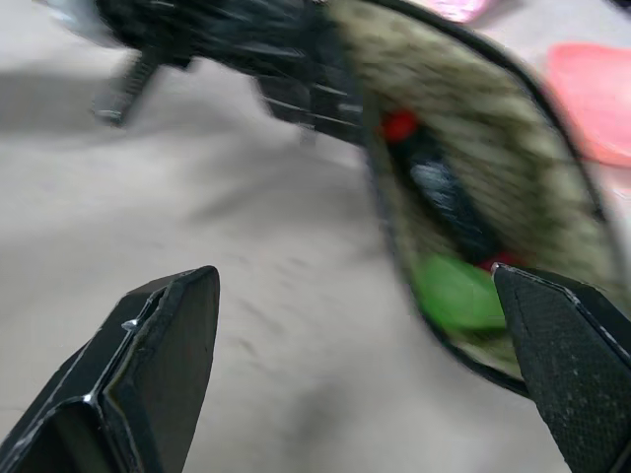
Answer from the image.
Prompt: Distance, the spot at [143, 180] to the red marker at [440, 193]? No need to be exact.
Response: Approximately 17cm

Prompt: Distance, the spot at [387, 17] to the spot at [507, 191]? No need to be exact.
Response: Approximately 9cm

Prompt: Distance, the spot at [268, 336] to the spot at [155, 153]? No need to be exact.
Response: Approximately 14cm

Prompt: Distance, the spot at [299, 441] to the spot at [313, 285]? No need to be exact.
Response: Approximately 8cm

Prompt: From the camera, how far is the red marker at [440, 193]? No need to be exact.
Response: Approximately 19cm

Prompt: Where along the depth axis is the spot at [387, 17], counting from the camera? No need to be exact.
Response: Approximately 14cm

